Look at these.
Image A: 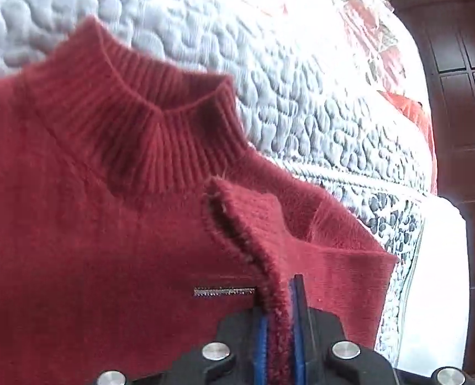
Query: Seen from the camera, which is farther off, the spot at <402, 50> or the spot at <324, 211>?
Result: spot at <402, 50>
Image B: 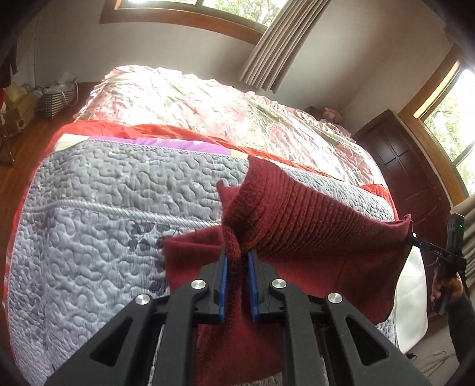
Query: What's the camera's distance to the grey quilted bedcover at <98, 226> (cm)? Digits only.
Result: 21.5
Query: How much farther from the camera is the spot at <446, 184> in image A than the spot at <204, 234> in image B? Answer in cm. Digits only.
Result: 84.4
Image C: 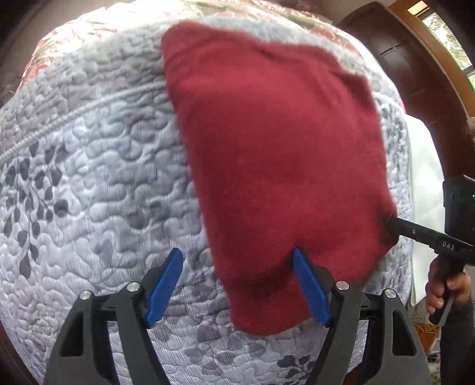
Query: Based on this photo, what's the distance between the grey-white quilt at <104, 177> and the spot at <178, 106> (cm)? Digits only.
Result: 9.8
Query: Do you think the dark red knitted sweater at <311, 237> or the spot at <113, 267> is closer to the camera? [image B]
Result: dark red knitted sweater at <311, 237>
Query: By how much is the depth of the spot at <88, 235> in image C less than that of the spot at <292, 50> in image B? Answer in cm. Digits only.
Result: 92.9
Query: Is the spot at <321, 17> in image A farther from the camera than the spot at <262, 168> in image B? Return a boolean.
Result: True
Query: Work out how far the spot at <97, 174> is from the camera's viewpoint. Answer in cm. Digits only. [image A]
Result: 20.2
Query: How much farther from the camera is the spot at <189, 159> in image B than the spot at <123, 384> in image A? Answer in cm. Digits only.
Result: 26.4
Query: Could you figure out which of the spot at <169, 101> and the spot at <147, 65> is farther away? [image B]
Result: spot at <147, 65>
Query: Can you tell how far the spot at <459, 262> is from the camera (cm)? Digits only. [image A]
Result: 69.3
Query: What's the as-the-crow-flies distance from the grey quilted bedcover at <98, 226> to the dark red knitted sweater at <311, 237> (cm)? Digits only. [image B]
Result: 28.4
